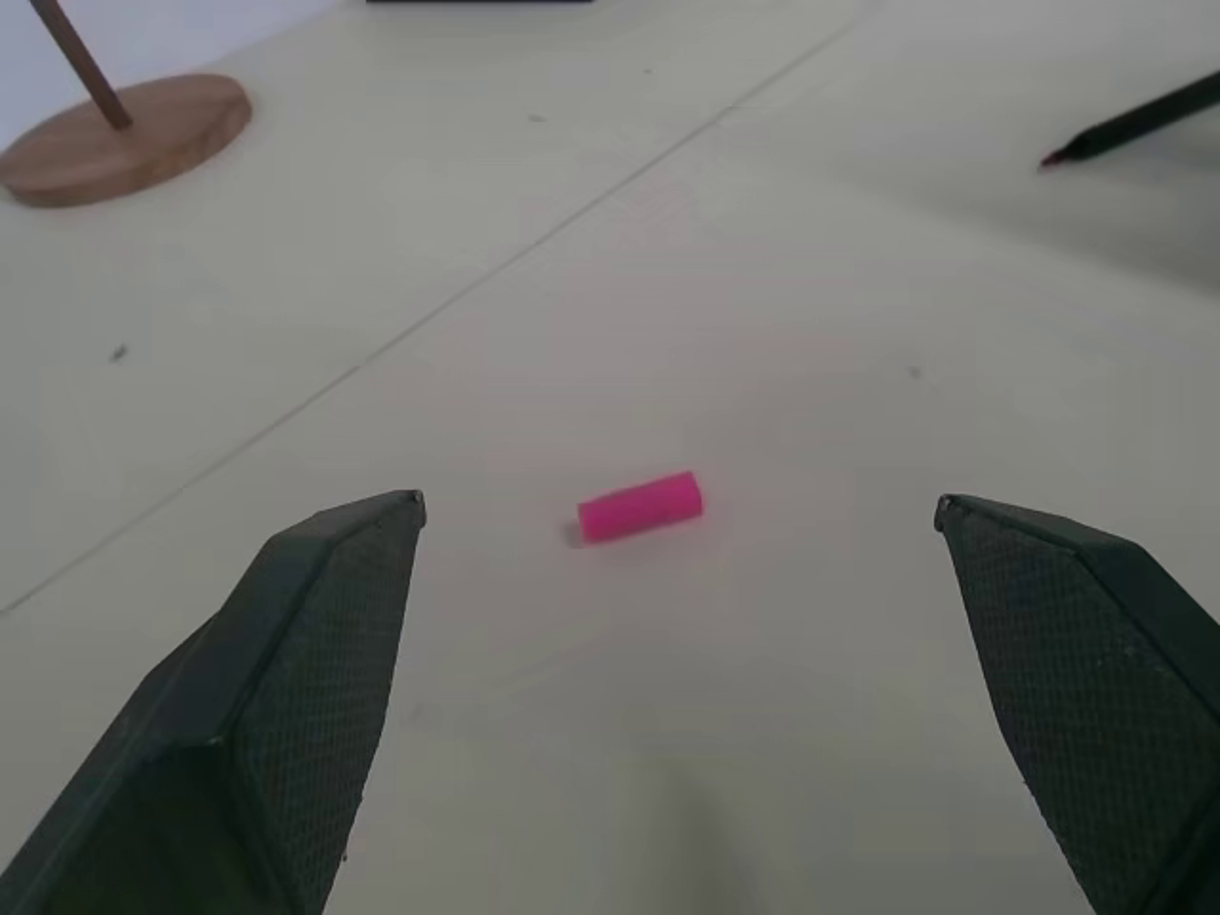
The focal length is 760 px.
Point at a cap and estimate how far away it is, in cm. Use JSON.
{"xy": [641, 504], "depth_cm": 18.9}
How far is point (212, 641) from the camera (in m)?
0.063
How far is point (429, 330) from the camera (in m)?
0.264
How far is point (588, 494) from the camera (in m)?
0.202
